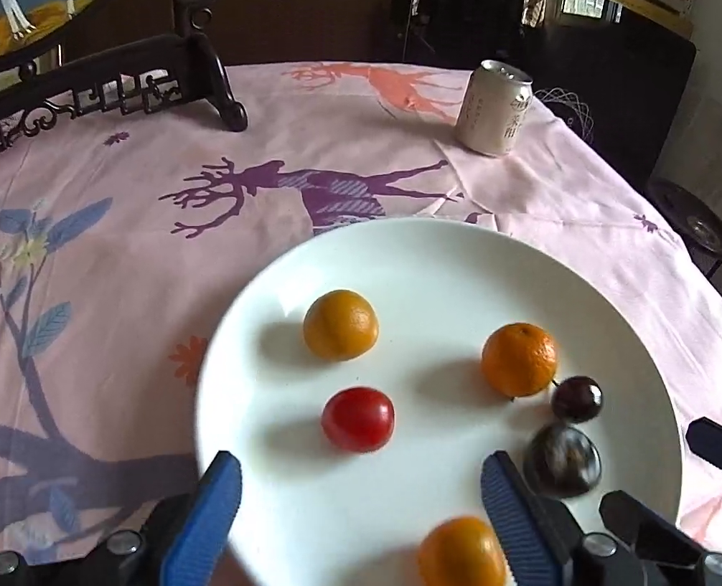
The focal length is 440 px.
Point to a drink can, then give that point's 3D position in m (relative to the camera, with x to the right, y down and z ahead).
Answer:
(494,108), at (0.127, -0.181, 0.388)

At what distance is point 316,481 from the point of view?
18.6cm

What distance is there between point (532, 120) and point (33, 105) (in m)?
0.558

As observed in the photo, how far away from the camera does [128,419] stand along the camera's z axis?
0.638ft

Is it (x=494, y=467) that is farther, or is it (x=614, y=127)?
(x=614, y=127)

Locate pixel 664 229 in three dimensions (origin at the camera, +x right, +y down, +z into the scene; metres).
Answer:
(0.311, -0.074, 0.374)

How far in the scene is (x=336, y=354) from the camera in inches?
8.47

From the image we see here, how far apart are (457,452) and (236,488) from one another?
0.424ft

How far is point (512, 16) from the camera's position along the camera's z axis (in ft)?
6.721

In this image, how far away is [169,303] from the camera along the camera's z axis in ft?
0.796

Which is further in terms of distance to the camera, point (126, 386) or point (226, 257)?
point (226, 257)

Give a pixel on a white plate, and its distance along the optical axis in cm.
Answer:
[418, 259], 27.4 cm

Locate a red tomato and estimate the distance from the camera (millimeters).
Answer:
(357, 419), 183 millimeters

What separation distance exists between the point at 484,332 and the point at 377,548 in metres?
0.141

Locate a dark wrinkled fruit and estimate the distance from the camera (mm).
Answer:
[563, 462], 182 mm

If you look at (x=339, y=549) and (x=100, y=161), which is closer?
(x=339, y=549)

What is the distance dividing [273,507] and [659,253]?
392 mm

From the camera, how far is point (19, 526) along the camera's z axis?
14.6 centimetres

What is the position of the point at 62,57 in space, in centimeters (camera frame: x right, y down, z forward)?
(-73.9, -62.3, 80.7)

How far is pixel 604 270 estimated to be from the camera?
32.5 cm

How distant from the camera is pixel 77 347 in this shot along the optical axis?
217mm
